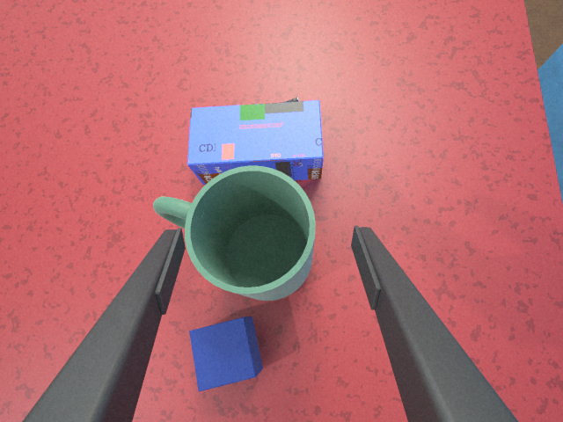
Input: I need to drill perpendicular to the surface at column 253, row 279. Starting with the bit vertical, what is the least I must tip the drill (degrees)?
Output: Approximately 0 degrees
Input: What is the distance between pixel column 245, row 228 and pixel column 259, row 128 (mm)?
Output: Approximately 74 millimeters
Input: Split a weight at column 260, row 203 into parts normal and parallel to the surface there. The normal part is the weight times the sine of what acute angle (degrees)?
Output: Approximately 0 degrees
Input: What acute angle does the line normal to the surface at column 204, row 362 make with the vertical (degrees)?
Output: Approximately 0 degrees
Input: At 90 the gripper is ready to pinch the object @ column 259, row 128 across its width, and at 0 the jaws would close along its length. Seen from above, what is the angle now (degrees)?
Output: Approximately 0 degrees
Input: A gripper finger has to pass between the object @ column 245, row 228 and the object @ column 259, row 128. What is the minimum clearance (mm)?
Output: Approximately 25 millimeters
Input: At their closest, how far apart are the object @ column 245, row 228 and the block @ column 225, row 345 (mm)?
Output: Approximately 12 millimeters
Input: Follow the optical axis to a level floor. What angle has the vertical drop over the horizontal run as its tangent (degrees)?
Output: Approximately 73 degrees
